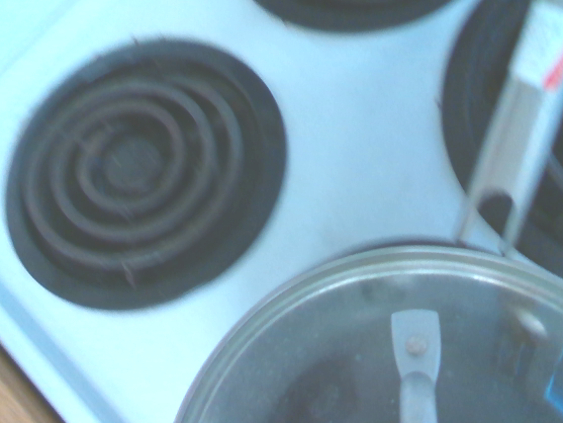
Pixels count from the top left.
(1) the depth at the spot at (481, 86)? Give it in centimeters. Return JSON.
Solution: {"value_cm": 35.4}
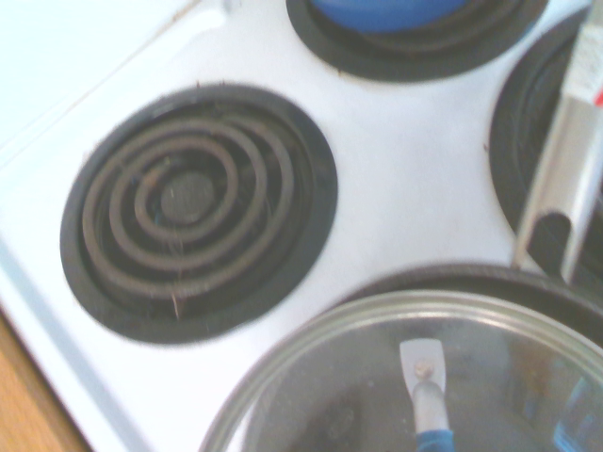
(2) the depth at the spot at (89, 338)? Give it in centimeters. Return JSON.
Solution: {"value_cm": 34.3}
